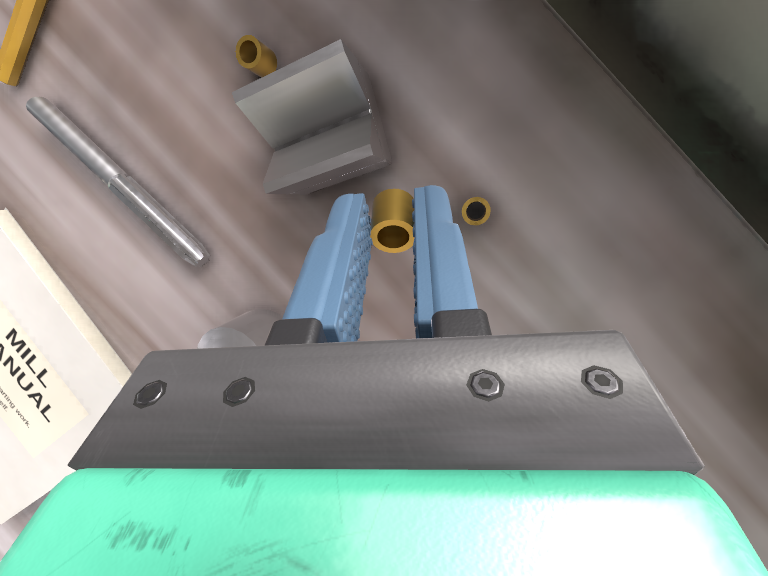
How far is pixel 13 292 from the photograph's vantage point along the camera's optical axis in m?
0.284

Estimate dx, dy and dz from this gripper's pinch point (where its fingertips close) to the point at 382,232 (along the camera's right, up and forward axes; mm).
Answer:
(-3, -6, 6)

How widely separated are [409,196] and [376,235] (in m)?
0.019

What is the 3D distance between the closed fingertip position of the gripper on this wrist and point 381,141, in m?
0.082

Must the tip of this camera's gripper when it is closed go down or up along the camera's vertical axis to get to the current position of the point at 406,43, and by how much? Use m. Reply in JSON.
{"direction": "up", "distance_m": 0.104}

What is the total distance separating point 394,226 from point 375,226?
0.016 meters

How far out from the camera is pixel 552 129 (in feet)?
0.570

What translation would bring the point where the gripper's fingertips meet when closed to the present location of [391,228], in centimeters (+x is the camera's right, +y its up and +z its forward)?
(0.0, -0.4, 0.9)

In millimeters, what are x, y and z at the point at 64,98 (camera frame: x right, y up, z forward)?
(-226, 134, 242)

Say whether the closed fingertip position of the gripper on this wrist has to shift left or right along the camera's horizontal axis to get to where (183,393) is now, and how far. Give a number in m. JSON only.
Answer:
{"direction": "left", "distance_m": 0.033}

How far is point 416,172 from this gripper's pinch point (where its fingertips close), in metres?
0.088

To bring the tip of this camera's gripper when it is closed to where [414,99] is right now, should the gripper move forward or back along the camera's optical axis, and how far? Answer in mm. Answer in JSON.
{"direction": "forward", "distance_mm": 68}

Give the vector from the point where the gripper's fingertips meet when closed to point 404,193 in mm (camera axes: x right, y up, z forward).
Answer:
(4, 7, 2)

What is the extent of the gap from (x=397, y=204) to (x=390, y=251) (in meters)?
0.017

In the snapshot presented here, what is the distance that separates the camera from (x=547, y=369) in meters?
0.046

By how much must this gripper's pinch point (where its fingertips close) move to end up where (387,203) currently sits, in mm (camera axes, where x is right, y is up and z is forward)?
(-2, 3, -2)

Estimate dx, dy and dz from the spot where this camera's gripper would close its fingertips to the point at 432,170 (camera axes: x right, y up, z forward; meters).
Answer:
(0.025, 0.041, 0.074)

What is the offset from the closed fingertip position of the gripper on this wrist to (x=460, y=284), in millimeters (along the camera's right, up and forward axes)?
(13, -25, -46)

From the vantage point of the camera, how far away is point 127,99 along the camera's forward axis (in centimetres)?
23.0

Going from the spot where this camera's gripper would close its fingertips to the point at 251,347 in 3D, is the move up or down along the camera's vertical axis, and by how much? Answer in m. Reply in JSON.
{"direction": "down", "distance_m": 0.036}
